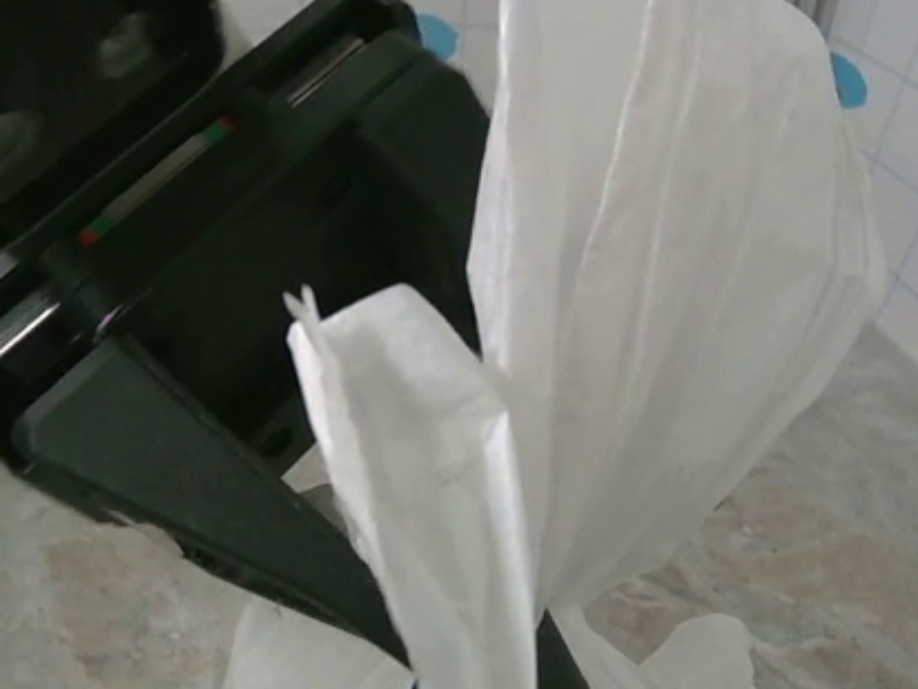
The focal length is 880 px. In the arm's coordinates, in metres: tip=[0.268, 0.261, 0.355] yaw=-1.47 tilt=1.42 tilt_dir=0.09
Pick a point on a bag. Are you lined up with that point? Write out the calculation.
Bag: pixel (678, 261)
Spot straight below the gripper: (499, 643)
Error right in the picture ≈ 0.020 m
Error up in the picture ≈ 0.033 m
Picture right, in the arm's axes = (cos(yaw), sin(yaw)) = (cos(-1.47), sin(-1.47)) = (0.101, -0.995)
Picture up, in the arm's axes = (-sin(yaw), cos(yaw)) = (0.995, 0.101)
Move = error right × picture right + error up × picture up = 0.020 × (0.101, -0.995) + 0.033 × (0.995, 0.101) = (0.035, -0.017) m
Goal = tip + move = (0.268, 0.261) + (0.035, -0.017) = (0.303, 0.244) m
Length of the move = √(0.035² + (-0.017)²) = 0.039 m
Lined up (within 0.02 m)? 0.039 ≥ 0.02, so no
